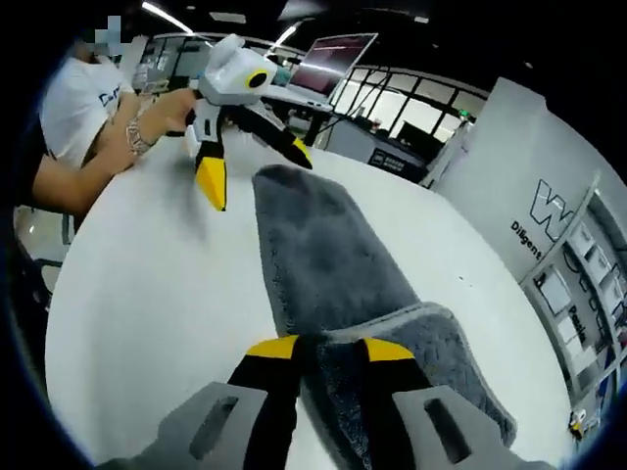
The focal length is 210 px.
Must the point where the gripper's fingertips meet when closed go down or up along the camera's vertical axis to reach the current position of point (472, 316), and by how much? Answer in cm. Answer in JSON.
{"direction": "down", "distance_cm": 6.8}

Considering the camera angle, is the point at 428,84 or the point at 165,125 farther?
the point at 428,84

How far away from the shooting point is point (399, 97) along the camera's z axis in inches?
132.69

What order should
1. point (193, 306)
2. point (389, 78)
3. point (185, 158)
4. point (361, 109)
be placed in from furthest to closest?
point (389, 78) > point (361, 109) > point (185, 158) > point (193, 306)

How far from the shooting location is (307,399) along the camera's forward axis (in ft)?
0.37

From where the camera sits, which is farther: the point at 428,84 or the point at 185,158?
the point at 428,84

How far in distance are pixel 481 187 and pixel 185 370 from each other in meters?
2.74

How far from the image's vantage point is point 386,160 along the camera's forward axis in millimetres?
2016

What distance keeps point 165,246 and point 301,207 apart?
6.92 inches

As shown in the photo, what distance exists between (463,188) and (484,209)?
14.17 inches

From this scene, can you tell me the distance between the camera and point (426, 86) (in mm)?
2743

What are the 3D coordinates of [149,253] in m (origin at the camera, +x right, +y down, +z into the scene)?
(-0.157, 0.008, 0.136)

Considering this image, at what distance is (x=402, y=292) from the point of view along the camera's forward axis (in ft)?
0.74

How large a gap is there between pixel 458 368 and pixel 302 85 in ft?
2.37

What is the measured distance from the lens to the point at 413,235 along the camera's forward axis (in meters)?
0.38

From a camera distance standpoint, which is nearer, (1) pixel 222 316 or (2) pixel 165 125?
(1) pixel 222 316

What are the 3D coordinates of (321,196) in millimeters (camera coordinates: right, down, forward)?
(-4, -73, 313)

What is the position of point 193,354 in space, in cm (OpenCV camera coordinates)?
(-8.7, 7.4, 10.2)

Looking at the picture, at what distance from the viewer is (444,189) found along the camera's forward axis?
221.6 centimetres

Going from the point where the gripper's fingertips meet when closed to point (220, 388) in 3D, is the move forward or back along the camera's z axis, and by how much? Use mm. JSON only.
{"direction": "back", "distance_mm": 74}

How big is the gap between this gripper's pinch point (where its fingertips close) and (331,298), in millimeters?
54

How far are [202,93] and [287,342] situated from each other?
0.826ft

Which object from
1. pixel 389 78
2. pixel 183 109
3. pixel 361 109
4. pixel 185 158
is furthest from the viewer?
pixel 389 78

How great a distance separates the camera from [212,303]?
0.450 feet

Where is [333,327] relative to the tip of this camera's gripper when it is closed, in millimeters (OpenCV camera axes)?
(-4, 12, 30)

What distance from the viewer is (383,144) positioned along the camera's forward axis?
1.88 m

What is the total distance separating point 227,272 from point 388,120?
15.191 feet
